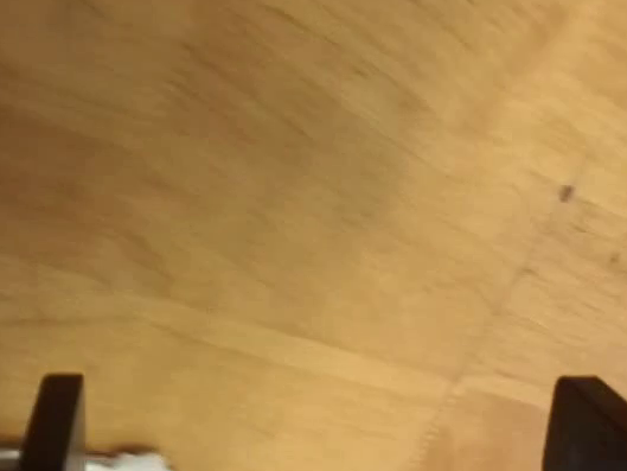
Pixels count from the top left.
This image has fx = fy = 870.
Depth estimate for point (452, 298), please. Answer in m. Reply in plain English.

The distance between the lens and point (452, 298) is 0.293 m.

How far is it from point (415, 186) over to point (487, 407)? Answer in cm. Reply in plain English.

The 3D distance between point (415, 186) and point (487, 407) comes to 10.3 cm.

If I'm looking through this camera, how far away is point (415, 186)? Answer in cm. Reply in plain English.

The z-distance from the camera to point (415, 186) is 26.5 cm.

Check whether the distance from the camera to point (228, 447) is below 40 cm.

yes

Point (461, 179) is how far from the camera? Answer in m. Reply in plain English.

The depth of point (461, 179) is 0.274 m.

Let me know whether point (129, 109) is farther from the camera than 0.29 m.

no

